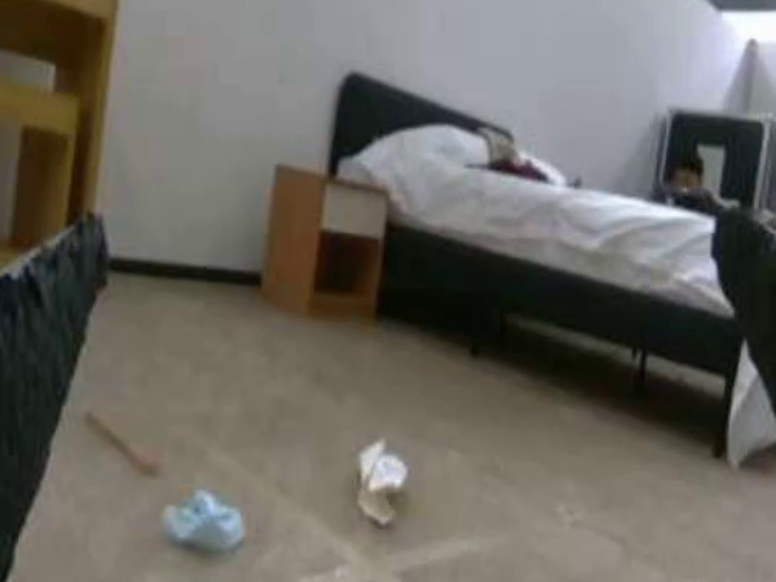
[INFO] the blue mask located at (202, 525) to the tissue located at (378, 479) straight line: 0.37 meters
[INFO] the blue mask located at (202, 525) span: 0.12 meters
[INFO] camera range to the blue mask located at (202, 525): 1.07 meters
